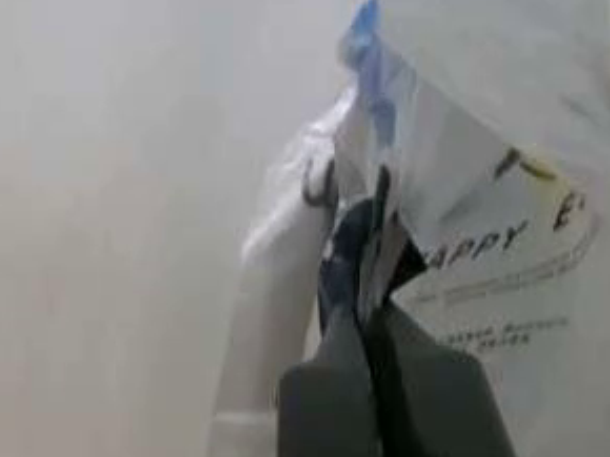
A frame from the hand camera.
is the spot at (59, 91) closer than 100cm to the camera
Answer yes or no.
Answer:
Yes.
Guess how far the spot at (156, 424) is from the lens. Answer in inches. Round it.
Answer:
29in.
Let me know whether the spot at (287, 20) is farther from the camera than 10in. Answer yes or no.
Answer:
Yes.
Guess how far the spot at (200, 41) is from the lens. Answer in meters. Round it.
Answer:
0.71m.
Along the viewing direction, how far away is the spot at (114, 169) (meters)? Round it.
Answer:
0.76m.
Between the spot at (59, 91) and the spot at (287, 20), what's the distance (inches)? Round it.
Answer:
12in.
